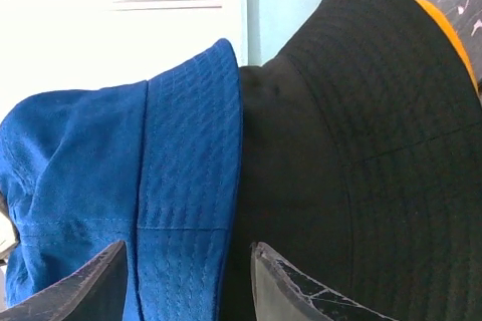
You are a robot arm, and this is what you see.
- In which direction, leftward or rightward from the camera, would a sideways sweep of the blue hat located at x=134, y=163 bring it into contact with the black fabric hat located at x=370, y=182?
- rightward
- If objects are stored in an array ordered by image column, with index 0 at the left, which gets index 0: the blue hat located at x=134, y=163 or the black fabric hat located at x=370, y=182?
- the blue hat
